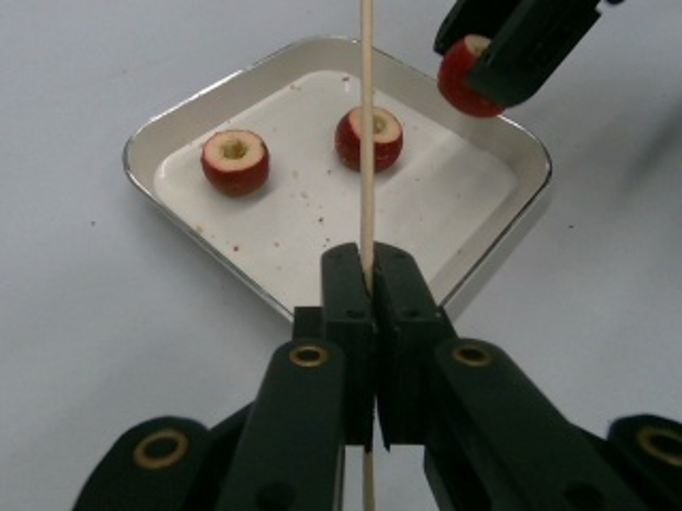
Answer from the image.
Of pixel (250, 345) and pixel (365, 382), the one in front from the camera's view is pixel (365, 382).
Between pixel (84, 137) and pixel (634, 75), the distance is 0.322 m.
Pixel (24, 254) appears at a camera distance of 0.179 m.
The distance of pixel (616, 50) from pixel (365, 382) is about 0.337 m.
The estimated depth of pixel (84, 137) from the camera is 0.220 m.
